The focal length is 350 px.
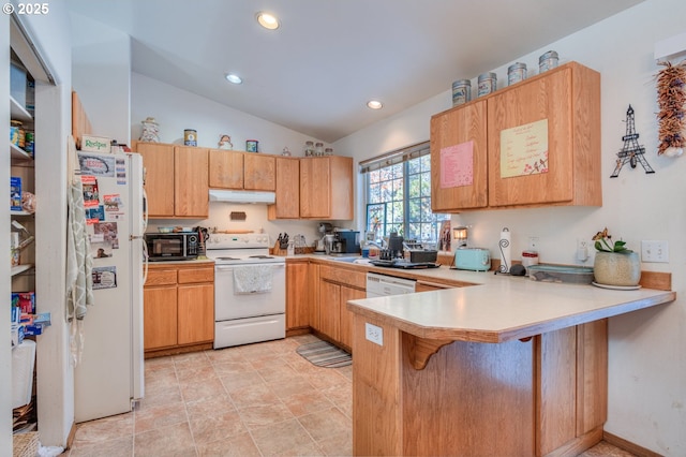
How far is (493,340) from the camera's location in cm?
110

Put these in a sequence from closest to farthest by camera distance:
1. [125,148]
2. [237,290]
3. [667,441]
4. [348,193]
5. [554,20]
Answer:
[667,441], [554,20], [125,148], [237,290], [348,193]

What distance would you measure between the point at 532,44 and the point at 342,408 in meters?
2.81

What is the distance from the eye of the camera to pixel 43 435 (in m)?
1.88

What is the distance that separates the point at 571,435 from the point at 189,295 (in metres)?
3.23

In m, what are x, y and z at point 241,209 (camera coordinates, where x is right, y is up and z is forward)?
(-1.27, 0.24, 4.36)

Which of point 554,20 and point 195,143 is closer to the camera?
point 554,20

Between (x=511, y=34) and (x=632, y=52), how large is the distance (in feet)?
2.24

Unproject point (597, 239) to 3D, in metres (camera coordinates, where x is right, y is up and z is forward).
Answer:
(1.49, -0.07, 2.03)

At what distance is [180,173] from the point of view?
3.75 metres

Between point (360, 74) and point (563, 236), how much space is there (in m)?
2.08

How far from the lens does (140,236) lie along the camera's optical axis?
2441mm

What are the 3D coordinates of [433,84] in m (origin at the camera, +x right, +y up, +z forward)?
(0.78, 1.25, 3.00)

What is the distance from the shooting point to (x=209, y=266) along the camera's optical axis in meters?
3.57

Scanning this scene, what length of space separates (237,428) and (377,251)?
215 centimetres

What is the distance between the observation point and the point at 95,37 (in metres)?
2.94

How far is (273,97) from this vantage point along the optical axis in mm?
3801

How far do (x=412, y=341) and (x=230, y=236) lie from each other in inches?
131

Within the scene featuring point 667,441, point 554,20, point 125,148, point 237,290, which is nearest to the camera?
point 667,441

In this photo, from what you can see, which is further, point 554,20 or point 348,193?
point 348,193

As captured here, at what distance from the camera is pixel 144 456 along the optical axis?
6.28 feet

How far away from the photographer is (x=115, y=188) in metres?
2.35

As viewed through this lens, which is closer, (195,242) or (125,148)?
(125,148)
